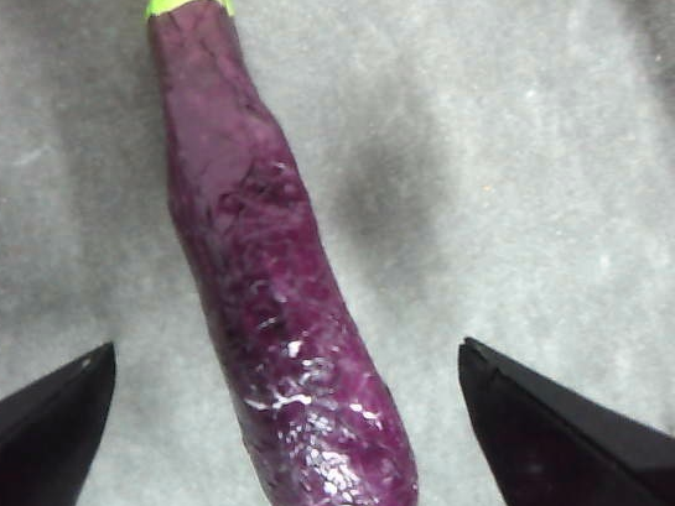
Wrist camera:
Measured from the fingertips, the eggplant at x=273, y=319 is 0.014 metres away.
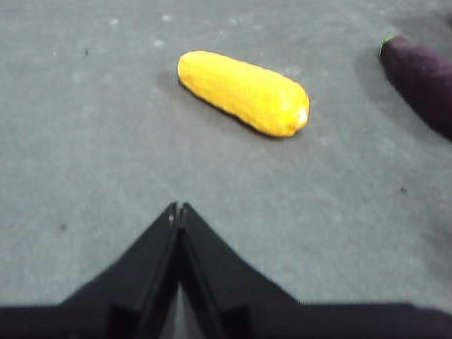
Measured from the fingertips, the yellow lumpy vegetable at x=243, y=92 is 0.226 metres away.
